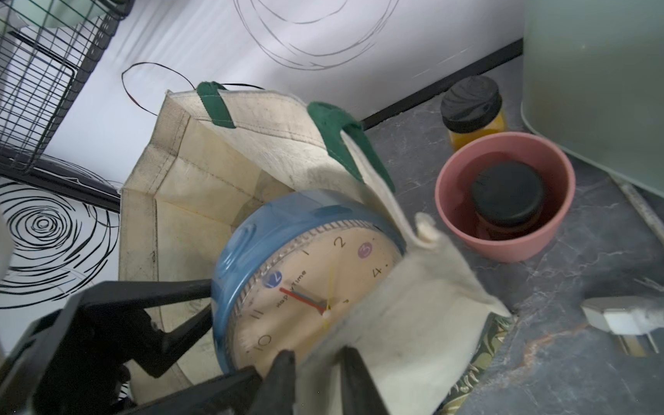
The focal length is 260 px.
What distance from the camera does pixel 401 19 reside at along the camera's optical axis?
1.076 ft

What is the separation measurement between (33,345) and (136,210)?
0.18m

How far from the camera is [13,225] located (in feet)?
1.70

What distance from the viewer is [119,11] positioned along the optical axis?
0.14 meters

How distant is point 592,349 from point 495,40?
0.33 m

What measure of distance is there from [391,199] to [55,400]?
0.15 m

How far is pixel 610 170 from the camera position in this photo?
0.22 meters

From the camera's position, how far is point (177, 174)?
0.28 metres

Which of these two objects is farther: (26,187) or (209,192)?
(26,187)

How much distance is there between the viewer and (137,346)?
146 mm

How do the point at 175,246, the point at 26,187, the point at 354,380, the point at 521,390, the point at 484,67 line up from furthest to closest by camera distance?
the point at 26,187 → the point at 484,67 → the point at 175,246 → the point at 521,390 → the point at 354,380

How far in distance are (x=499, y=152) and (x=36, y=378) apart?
11.10 inches

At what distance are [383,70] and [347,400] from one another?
39.7 centimetres

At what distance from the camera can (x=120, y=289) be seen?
0.454 feet

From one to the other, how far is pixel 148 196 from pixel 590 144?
1.354 ft

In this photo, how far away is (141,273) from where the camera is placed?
0.24m

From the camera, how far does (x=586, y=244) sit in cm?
23.0

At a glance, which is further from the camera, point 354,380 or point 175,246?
point 175,246

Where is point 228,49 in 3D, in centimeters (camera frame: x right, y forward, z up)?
(-14.6, 36.0, 20.7)

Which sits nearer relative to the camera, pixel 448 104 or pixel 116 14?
pixel 116 14

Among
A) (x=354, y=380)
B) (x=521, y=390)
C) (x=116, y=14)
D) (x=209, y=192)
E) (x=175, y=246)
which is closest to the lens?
(x=354, y=380)

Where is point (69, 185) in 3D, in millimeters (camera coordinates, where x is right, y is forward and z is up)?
(-644, 597, 49)

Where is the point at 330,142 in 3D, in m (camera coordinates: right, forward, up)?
(-0.001, 0.132, 0.030)
